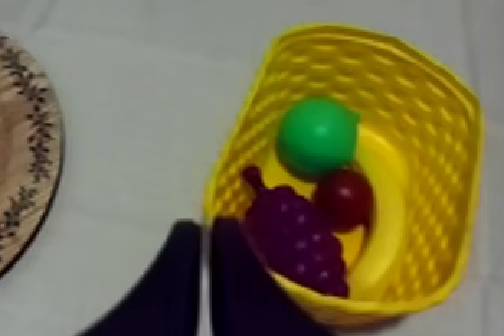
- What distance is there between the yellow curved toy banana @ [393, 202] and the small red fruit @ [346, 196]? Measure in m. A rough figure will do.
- around 0.06 metres
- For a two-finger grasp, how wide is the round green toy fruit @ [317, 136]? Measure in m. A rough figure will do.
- around 0.06 metres
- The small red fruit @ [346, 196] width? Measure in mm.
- around 43 millimetres
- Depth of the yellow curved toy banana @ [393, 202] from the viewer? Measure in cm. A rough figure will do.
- around 45 centimetres
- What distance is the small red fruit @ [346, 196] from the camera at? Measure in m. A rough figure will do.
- around 0.42 metres
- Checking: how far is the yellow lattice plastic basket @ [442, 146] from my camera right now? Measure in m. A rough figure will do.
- around 0.44 metres
